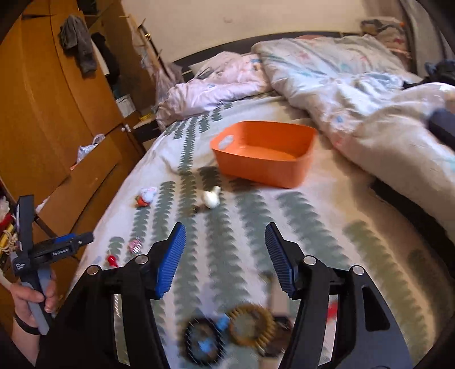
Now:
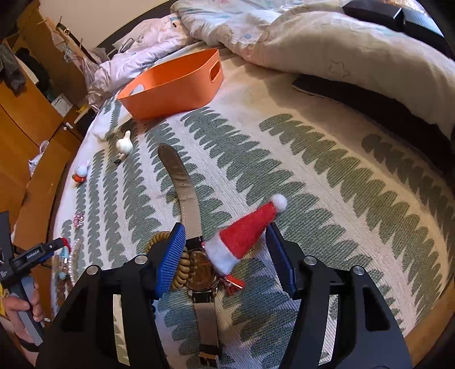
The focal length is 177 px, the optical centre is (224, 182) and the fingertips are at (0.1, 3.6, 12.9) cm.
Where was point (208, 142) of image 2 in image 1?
[302, 233]
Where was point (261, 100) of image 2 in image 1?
[345, 199]
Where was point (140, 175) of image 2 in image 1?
[232, 243]
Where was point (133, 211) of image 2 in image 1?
[220, 275]
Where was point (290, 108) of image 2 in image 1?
[366, 214]
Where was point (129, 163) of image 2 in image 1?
[214, 220]
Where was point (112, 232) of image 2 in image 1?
[186, 282]
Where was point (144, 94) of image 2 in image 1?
[239, 157]
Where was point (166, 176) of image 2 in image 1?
[264, 256]
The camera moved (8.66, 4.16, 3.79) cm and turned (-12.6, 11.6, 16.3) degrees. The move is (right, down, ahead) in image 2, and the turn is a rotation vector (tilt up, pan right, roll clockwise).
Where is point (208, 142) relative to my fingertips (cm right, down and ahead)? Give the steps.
Same point in image 1: (302, 233)
Lens distortion: too large to triangulate
Depth ~ 20.3 cm
Right of the camera = (x - centre x) * depth / focal length = (208 - 224) * 20.3 / 177 = -1.8 cm
Down from the camera = (y - centre y) * depth / focal length = (142 - 182) * 20.3 / 177 = -4.6 cm
Offset = (right, down, depth) - fingertips = (-1.8, -4.6, 20.3) - (0.1, 3.6, 12.9) = (-1.9, -8.2, 7.4) cm
Is that point where the fingertips would close? no
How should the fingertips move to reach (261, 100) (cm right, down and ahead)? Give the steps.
Same point in image 1: (345, 199)
Lens distortion: too large to triangulate
Depth ~ 23.0 cm
Right of the camera ~ 5.2 cm
Down from the camera ~ -11.8 cm
Offset = (right, down, depth) - fingertips = (5.2, -11.8, 23.0) - (0.1, 3.6, 12.9) = (5.1, -15.4, 10.1) cm
Is that point where the fingertips would close? no
